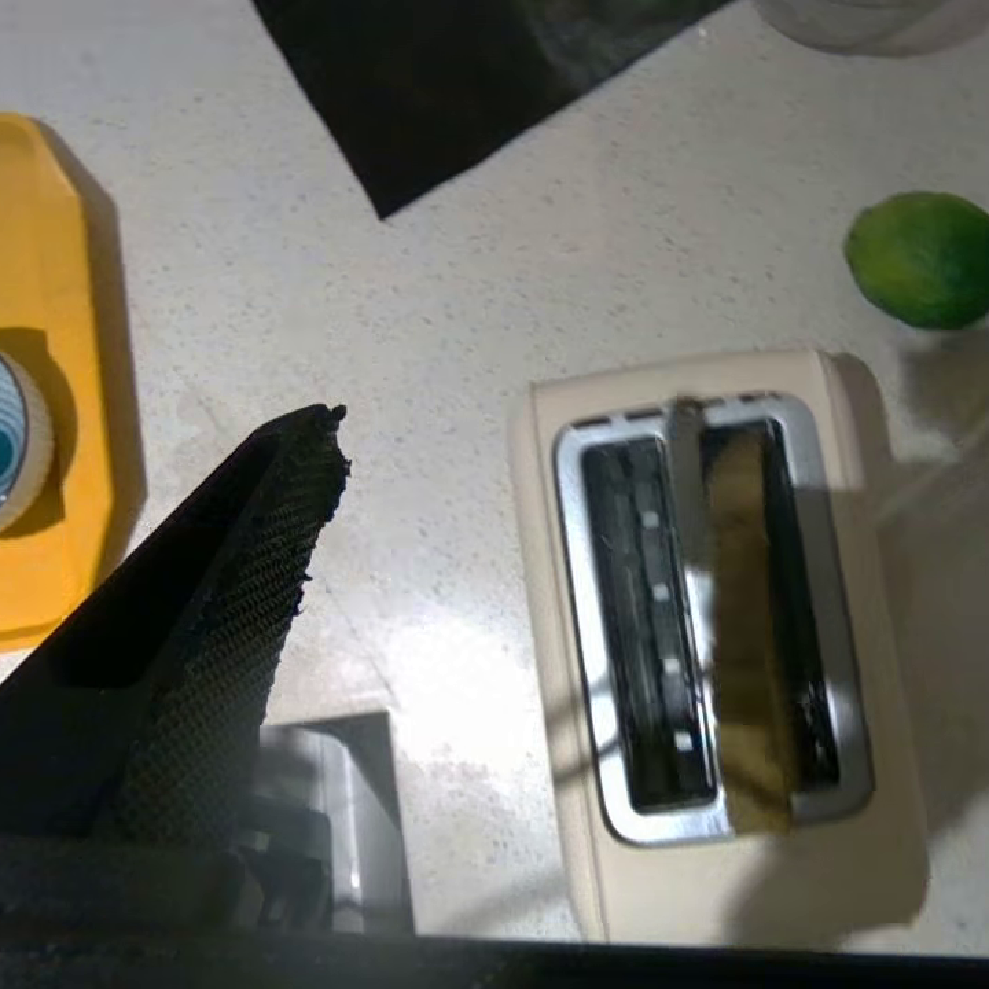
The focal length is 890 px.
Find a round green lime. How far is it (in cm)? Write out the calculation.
Location: (930, 257)
Edge pixels: (876, 203), (987, 315)
Span in the image = sqrt((987 - 876)^2 + (315 - 203)^2) = 158 px
Actual span: about 7.7 cm
Distance = focal length * actual span / span in the image = 890 * 7.7 / 158 = 43.4 cm
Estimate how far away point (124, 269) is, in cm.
50.3
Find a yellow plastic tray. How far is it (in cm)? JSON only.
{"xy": [67, 411], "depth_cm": 47.8}
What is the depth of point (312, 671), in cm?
47.6
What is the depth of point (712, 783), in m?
0.305
